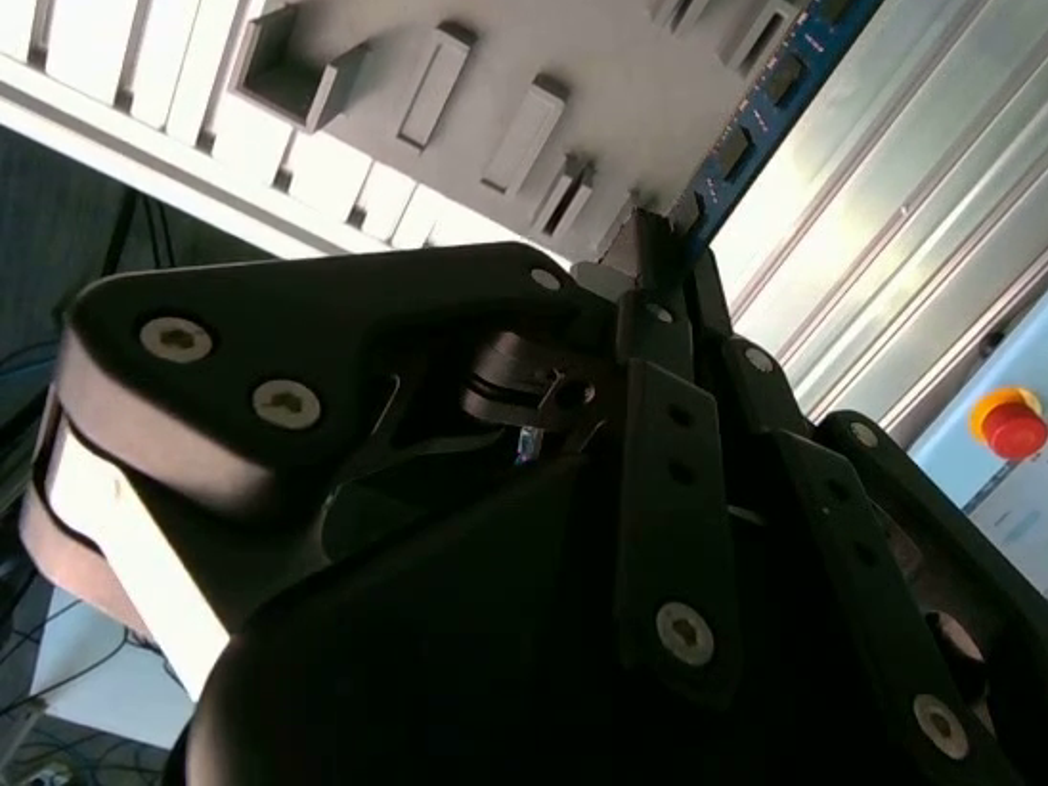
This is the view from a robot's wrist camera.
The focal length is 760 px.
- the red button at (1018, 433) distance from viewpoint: 38 centimeters
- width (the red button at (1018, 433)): 3 centimeters
